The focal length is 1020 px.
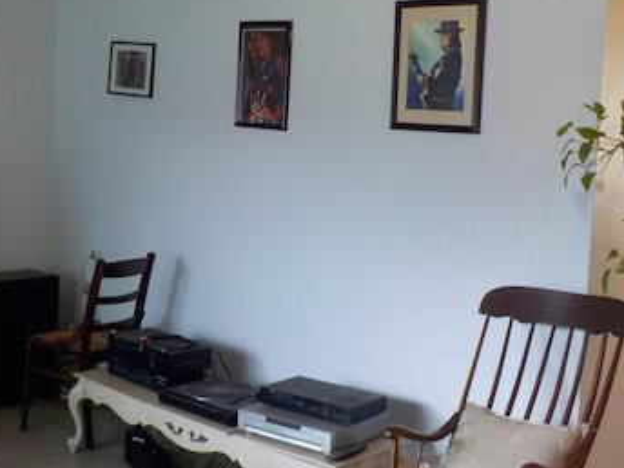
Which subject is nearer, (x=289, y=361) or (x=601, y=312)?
(x=601, y=312)

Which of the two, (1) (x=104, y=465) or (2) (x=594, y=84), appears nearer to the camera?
(2) (x=594, y=84)

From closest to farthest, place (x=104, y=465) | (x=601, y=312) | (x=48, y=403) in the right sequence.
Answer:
(x=601, y=312)
(x=104, y=465)
(x=48, y=403)

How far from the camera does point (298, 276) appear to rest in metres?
4.25

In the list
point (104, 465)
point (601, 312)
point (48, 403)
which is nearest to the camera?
point (601, 312)

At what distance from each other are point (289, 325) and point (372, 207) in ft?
2.20

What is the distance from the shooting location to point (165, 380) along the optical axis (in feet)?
13.7

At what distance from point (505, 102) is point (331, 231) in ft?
2.97

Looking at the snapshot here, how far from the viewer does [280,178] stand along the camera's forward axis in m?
4.29

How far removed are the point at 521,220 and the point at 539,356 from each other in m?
0.47

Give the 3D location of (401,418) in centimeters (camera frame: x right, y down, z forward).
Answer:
(33, 69, 393)

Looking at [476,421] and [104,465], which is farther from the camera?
[104,465]

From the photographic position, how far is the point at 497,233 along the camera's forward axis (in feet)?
12.0

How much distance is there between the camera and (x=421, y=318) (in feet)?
12.7

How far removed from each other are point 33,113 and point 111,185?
632 mm

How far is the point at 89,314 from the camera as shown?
4433 mm

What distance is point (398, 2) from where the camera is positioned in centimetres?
384

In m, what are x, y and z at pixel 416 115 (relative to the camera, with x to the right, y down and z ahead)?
(0.38, -0.44, 3.82)

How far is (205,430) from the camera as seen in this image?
12.7 feet

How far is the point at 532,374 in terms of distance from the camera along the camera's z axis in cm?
361

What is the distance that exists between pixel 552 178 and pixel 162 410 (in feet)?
5.69

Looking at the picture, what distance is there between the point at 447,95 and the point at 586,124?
53 cm

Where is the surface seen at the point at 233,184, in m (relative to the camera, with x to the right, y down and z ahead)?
(-0.35, -0.22, 4.50)
